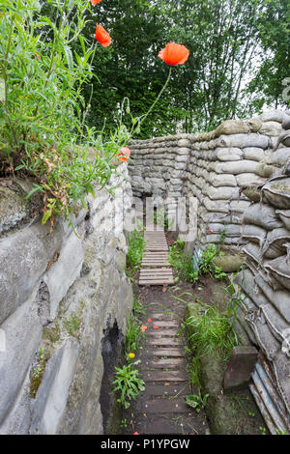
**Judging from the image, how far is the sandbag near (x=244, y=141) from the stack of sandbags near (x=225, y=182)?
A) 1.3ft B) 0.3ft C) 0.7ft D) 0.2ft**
A

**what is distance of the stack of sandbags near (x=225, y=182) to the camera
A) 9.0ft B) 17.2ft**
A

